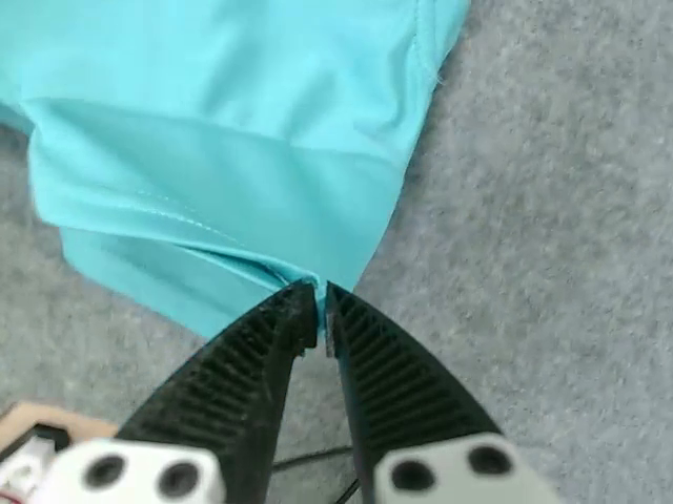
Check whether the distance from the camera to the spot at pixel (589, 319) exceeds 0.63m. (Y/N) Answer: N
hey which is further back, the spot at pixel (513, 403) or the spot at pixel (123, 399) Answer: spot at pixel (513, 403)
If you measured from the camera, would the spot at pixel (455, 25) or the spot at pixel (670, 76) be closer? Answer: spot at pixel (455, 25)
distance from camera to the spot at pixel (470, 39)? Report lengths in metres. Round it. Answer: 0.24
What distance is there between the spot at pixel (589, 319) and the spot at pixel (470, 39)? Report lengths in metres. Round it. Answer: 0.17
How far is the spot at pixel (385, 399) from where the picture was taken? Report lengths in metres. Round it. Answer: 0.09
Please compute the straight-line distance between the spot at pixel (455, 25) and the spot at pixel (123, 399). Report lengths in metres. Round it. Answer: 0.24
